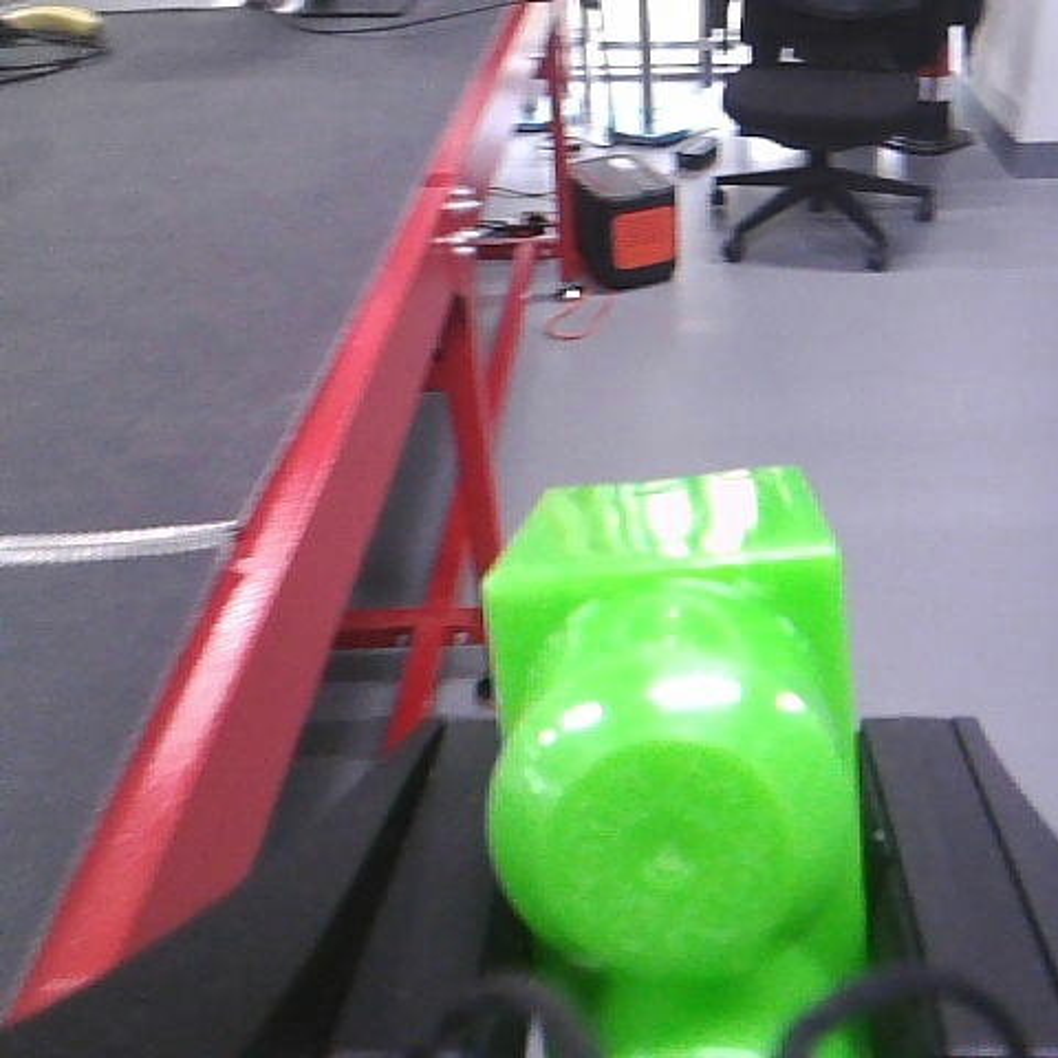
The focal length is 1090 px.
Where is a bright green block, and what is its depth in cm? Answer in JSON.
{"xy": [677, 843], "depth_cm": 8.7}
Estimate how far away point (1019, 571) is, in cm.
182.4
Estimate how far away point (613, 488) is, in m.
0.14
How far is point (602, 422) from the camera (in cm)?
222.8
